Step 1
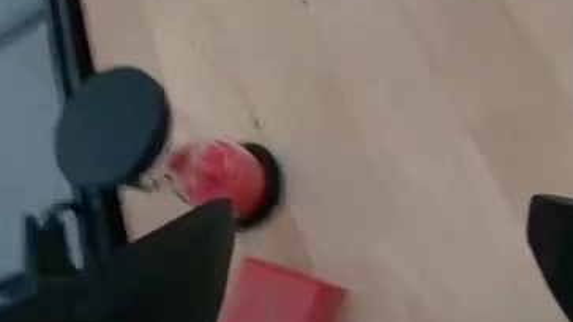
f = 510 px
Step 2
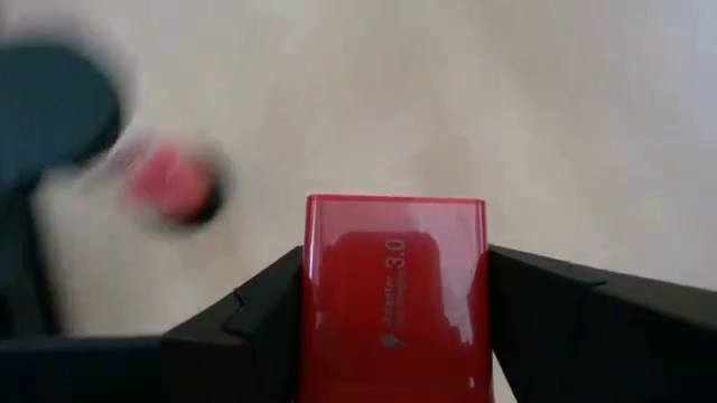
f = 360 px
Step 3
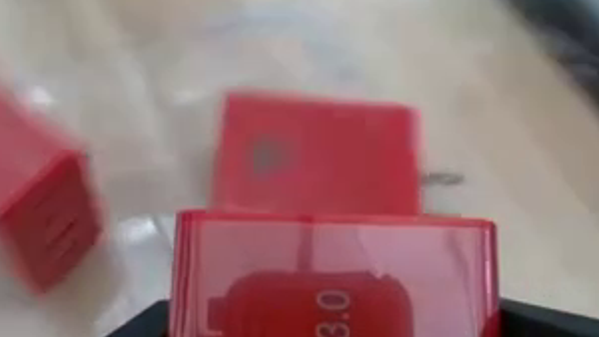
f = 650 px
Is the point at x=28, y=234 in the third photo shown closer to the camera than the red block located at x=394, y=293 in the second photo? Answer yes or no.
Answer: no
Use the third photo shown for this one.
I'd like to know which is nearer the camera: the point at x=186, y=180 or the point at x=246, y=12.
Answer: the point at x=186, y=180
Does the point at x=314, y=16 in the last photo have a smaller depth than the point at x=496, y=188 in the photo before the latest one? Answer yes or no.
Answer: no
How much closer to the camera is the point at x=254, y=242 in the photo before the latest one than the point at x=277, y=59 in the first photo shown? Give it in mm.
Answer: 101 millimetres
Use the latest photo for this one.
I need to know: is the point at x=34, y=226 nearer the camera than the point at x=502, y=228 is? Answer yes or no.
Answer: yes
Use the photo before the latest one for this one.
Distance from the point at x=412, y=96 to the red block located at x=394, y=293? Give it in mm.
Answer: 151 millimetres
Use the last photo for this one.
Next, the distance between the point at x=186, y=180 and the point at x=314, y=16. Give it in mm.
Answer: 84 millimetres
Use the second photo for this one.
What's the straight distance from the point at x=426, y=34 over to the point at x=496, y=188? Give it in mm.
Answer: 101 millimetres
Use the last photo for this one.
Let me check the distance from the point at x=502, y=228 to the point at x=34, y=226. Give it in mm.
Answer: 139 millimetres
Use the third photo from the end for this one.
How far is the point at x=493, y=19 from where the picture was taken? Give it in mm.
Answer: 241 millimetres
